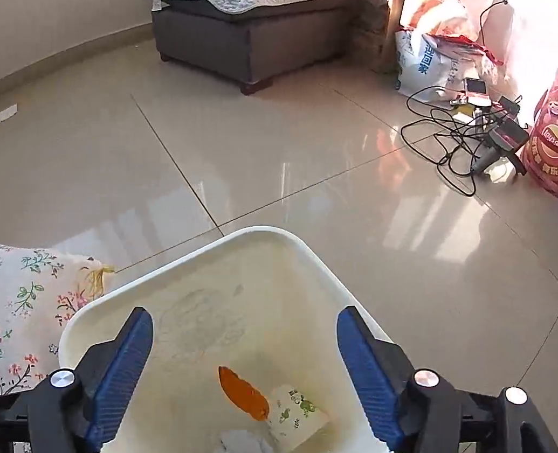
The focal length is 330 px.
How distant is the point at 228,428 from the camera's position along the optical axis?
0.367 metres

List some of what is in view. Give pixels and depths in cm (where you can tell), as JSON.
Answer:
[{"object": "paper cup", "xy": [296, 420], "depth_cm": 35.4}, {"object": "orange peel", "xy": [245, 396]}, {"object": "grey ottoman", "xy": [253, 13], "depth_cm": 76.0}, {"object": "bin", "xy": [292, 318], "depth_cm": 33.7}]

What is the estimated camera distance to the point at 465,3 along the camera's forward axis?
0.775m

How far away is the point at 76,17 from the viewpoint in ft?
3.667

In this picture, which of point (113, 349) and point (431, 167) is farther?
point (431, 167)

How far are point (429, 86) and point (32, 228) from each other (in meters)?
1.223

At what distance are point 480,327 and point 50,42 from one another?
1.885 meters

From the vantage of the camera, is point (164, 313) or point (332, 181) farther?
point (332, 181)

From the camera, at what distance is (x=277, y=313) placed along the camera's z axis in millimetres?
350

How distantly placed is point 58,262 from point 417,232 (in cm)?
61.7

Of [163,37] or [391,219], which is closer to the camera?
[391,219]

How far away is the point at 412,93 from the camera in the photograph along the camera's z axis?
3.337ft

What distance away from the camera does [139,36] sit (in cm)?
136.8

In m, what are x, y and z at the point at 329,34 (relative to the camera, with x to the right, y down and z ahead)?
(0.193, -0.684, 1.039)

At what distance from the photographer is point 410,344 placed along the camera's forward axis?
48.4 centimetres

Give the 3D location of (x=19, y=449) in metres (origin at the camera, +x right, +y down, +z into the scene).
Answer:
(-0.171, 0.153, 0.134)

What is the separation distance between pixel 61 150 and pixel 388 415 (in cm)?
100.6

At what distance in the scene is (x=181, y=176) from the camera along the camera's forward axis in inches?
28.33
